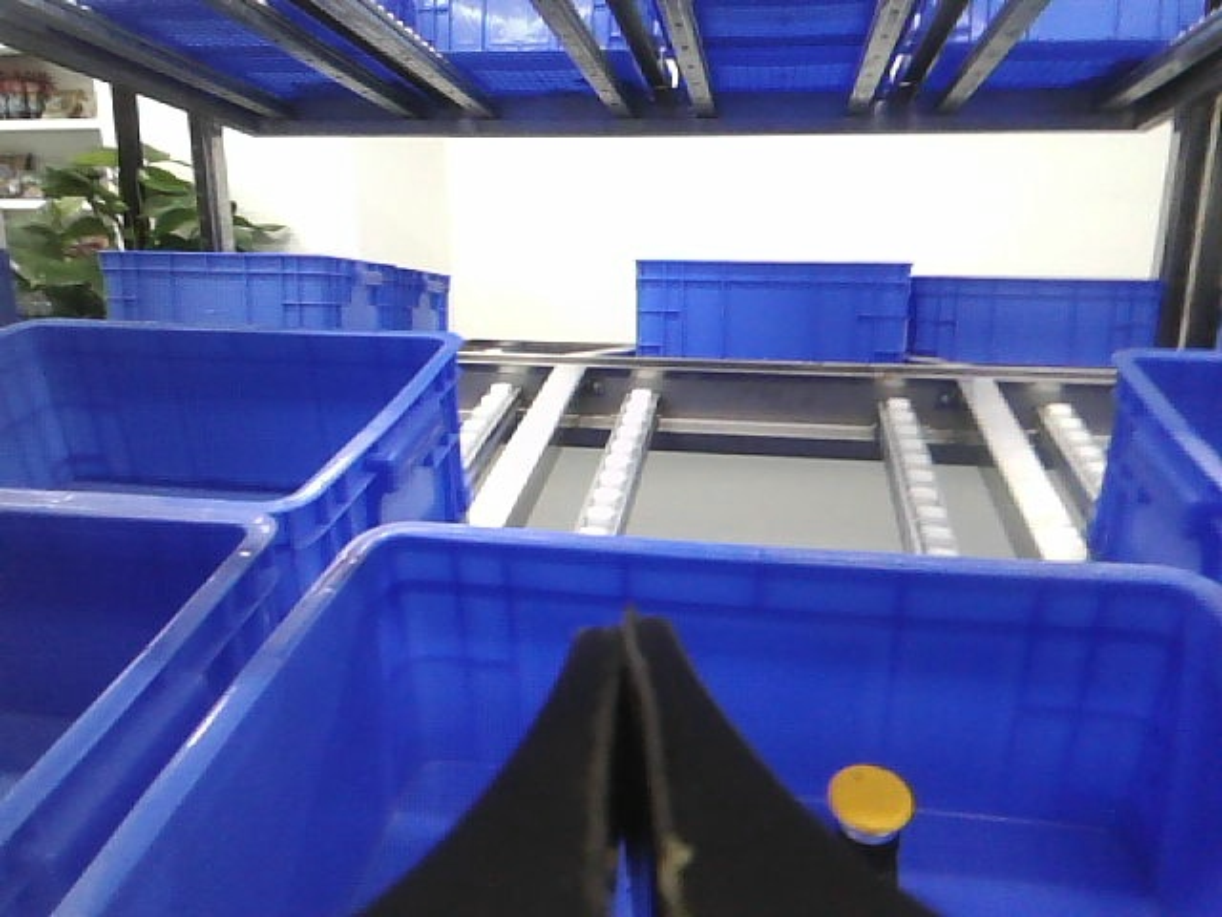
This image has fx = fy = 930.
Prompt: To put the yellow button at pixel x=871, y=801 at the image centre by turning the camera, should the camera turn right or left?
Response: right

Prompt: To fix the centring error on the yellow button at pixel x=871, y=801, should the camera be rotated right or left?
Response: right

